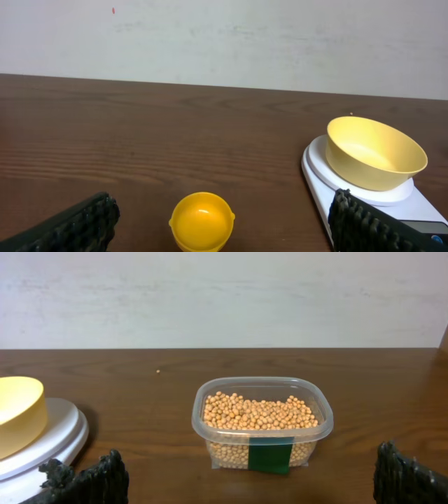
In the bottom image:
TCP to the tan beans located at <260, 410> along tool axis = 20.6 centimeters
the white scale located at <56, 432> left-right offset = left by 22.6 centimeters
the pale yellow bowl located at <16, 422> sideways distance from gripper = left by 23.0 centimeters
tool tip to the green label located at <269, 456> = 18.9 centimeters
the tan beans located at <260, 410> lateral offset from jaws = right by 2.0 centimeters
